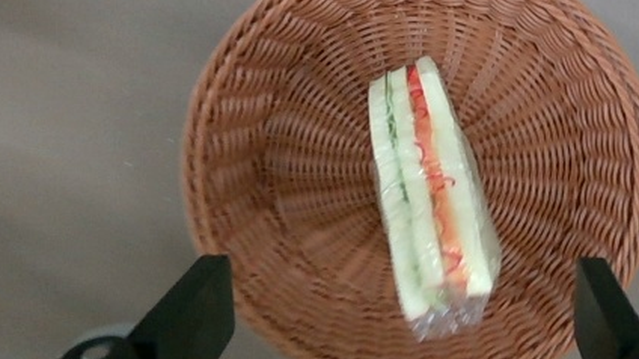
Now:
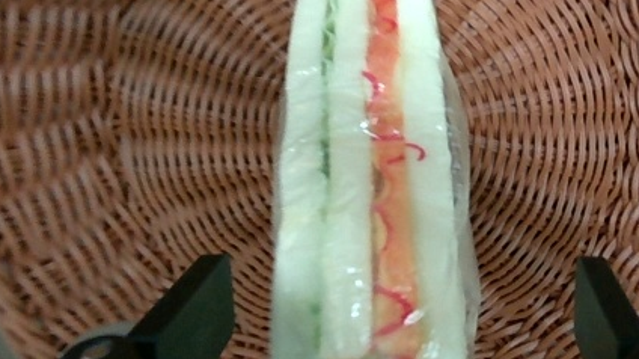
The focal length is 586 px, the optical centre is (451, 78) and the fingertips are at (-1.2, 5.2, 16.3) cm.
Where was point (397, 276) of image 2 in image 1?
[451, 244]
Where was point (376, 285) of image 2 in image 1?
[441, 251]
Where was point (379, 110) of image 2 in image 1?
[427, 163]
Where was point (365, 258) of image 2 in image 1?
[434, 239]
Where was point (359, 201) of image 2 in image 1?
[426, 212]
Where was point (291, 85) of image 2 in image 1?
[377, 155]
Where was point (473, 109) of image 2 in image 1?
[482, 144]
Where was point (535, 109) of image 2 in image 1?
[519, 137]
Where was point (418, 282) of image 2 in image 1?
[461, 245]
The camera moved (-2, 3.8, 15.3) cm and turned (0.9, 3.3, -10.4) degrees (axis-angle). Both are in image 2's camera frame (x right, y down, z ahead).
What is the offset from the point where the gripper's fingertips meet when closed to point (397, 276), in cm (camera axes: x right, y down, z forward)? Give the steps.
Same point in image 1: (451, 244)
Lens distortion: small, but the parallax is too slight for a reliable depth
Estimated depth ≈ 14.6 cm
Right of the camera = (x - centre x) · depth / focal length = (397 - 451) · 14.6 / 586 = -1.3 cm
Down from the camera = (y - centre y) · depth / focal length = (276 - 78) · 14.6 / 586 = 4.9 cm
From the fingertips = (right, down, depth) - fingertips = (-1.3, 4.9, 14.6) - (-1.2, 5.2, 16.3) = (-0.1, -0.3, -1.7) cm
Would the fingertips close on that exact spot? yes
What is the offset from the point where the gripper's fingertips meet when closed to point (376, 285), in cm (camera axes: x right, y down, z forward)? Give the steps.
Same point in image 1: (441, 251)
Lens distortion: small, but the parallax is too slight for a reliable depth
Estimated depth ≈ 14.5 cm
Right of the camera = (x - centre x) · depth / focal length = (376 - 451) · 14.5 / 586 = -1.9 cm
Down from the camera = (y - centre y) · depth / focal length = (285 - 78) · 14.5 / 586 = 5.1 cm
From the fingertips = (right, down, depth) - fingertips = (-1.9, 5.1, 14.5) - (-1.2, 5.2, 16.3) = (-0.7, -0.1, -1.8) cm
Would the fingertips close on that exact spot? yes
